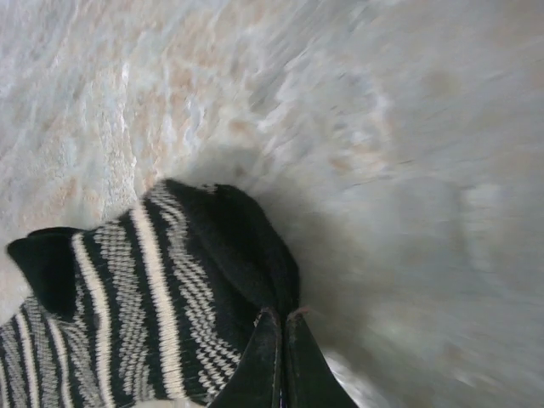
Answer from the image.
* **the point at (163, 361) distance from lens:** 13.4 centimetres.
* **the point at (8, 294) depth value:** 24.8 centimetres.
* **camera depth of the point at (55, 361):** 18.9 centimetres.
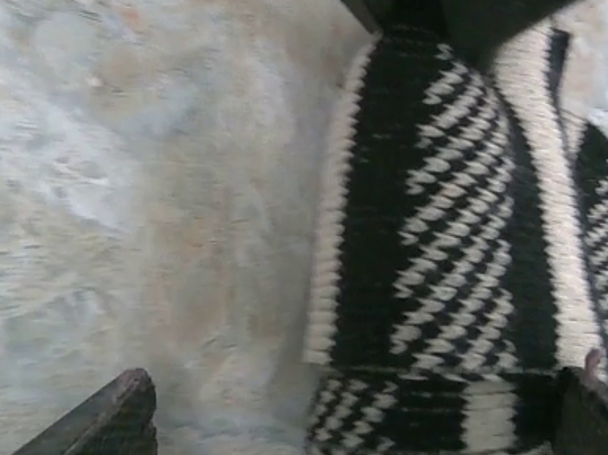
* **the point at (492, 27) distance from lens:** 7.0 centimetres.
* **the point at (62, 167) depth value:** 11.2 centimetres.
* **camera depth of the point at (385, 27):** 9.3 centimetres.
